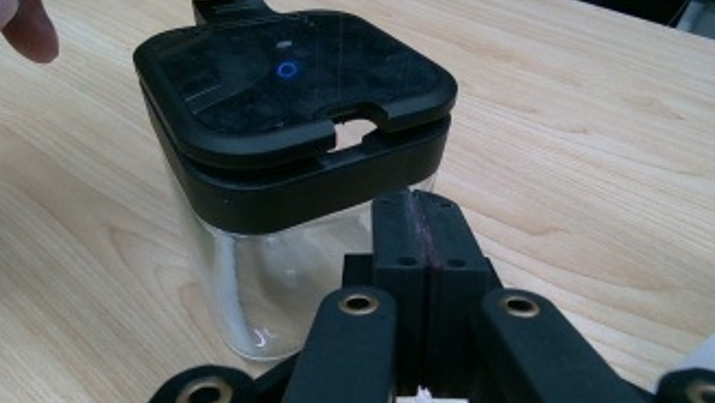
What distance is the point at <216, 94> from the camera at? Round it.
5 inches
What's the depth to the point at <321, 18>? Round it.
6 inches
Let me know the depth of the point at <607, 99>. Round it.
12 inches
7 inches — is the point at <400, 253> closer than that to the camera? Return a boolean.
True
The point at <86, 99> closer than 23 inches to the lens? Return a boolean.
True
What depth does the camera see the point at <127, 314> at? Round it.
7 inches
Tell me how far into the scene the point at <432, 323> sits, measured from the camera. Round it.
3 inches
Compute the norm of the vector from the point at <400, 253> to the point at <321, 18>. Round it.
4 inches
